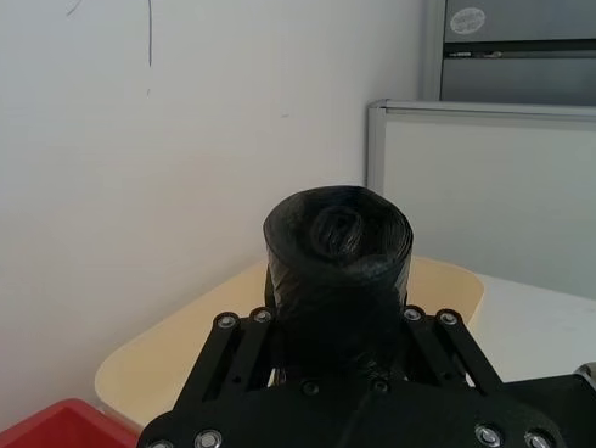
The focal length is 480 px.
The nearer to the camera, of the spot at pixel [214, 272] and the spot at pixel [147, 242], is the spot at pixel [147, 242].
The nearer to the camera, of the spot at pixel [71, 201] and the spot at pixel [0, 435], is the spot at pixel [0, 435].
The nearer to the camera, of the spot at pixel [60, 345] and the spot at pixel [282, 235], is the spot at pixel [282, 235].
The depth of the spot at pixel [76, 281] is 42.3 cm.
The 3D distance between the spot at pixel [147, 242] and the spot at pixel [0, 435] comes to 19.9 cm.
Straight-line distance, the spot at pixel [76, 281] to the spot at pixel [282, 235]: 33.6 cm.
